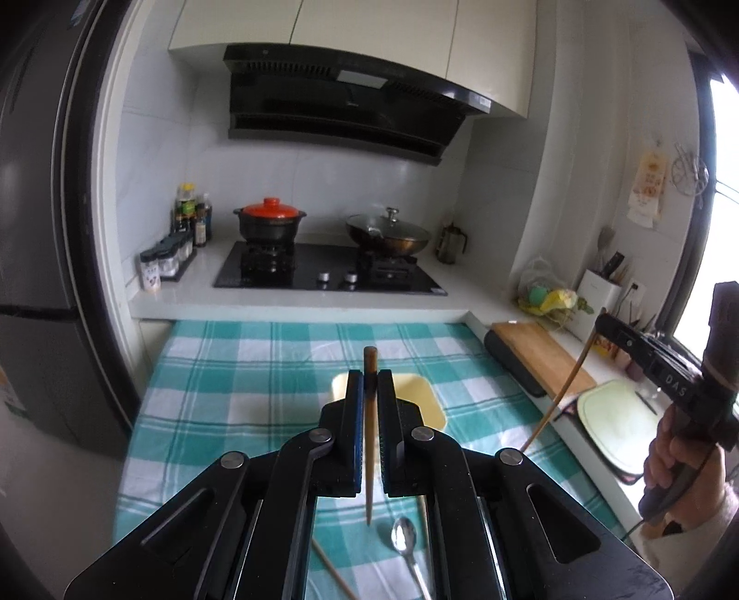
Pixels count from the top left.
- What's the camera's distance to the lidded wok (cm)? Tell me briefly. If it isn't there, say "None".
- Close to 89.2 cm.
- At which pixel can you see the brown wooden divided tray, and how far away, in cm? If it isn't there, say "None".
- None
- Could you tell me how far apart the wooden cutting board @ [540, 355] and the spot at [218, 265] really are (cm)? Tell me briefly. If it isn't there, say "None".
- 103.5 cm or so.
